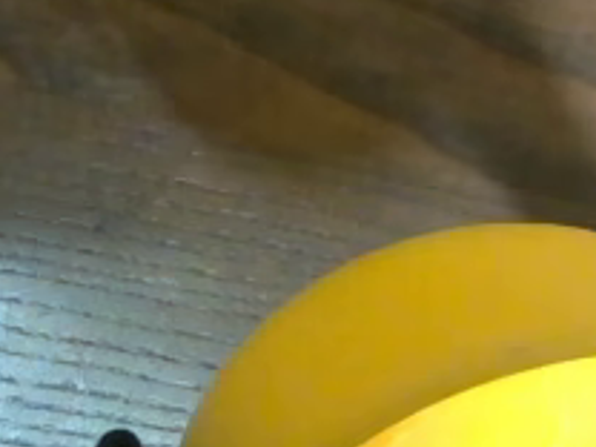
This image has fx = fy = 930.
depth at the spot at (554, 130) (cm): 16
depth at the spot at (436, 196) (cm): 16
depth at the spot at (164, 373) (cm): 15
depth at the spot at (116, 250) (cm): 15
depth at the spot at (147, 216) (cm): 15
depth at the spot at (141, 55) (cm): 14
